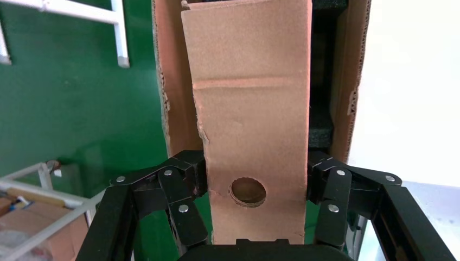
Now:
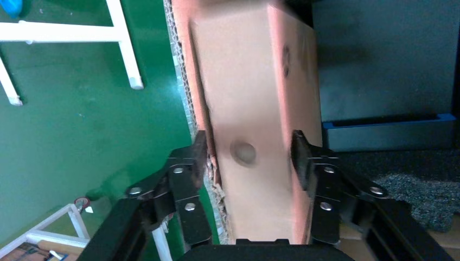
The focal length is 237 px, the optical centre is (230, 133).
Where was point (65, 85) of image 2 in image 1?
[58, 53]
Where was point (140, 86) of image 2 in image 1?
[127, 65]
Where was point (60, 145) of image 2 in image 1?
[41, 108]
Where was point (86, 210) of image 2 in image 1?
[55, 172]
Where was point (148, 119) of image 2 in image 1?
[129, 95]
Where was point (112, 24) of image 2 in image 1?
[110, 8]
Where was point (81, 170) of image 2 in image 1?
[57, 134]
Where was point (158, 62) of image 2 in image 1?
[145, 47]
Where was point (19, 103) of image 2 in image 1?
[9, 62]
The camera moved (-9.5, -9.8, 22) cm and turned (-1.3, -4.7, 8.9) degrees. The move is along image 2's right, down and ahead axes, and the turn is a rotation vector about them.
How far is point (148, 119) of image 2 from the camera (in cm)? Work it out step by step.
Same point in image 1: (129, 95)
Lens distortion: small
With the camera's turn undone = (129, 95) rotated by (1.3, 4.7, -8.9) degrees = (146, 105)
Disparity in y = 105 − 119 = -14 px
Pixels from centre = 105 − 133 = -28 px
Depth = (focal length × move down − pixels from centre × move ahead) ÷ disparity = (237 × (-9.8) − (-28) × 22) ÷ (-14) = (-2322.6 − (-616)) ÷ (-14) = -1706.6 ÷ (-14) = 121.9 cm
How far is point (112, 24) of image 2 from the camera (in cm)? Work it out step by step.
Same point in image 1: (110, 8)
Lens distortion: small
With the camera's turn undone = (110, 8) rotated by (1.3, 4.7, -8.9) degrees = (115, 24)
Disparity in x = 115 − 112 = 3 px, too small to triangulate
Estimated depth ≈ 109.7 cm
